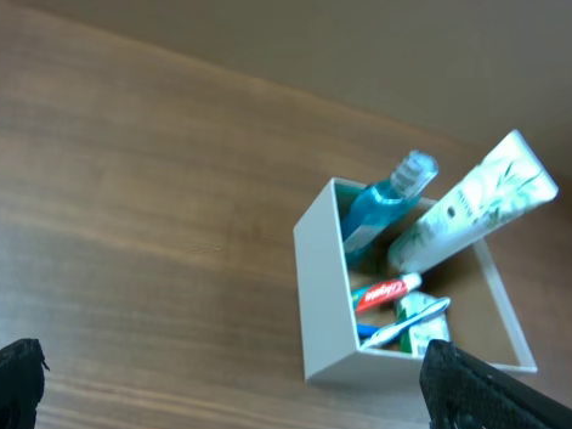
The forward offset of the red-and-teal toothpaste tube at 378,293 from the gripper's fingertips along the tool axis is 11.4 inches.
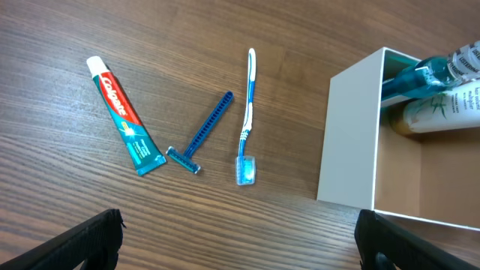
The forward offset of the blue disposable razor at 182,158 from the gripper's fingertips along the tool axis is 7.1 inches.
